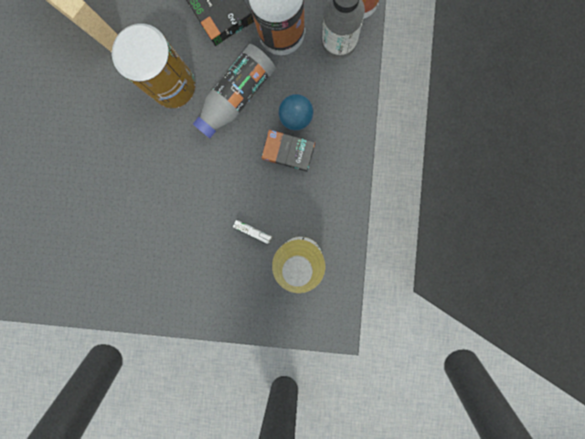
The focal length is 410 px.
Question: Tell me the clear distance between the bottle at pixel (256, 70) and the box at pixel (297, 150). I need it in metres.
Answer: 0.05

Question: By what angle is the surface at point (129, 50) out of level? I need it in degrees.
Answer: 0

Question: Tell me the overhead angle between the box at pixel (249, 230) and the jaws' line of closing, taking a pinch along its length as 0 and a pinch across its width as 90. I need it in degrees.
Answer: 25

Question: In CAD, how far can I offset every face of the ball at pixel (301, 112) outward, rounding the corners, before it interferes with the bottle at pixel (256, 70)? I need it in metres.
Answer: 0.04

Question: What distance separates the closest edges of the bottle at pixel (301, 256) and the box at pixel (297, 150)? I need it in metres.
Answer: 0.09

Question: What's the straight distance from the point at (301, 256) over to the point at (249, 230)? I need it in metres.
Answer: 0.15

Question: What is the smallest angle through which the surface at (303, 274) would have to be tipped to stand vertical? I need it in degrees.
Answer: 90

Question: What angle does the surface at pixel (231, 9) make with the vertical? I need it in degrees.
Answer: 90

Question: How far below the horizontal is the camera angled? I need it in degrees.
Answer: 87

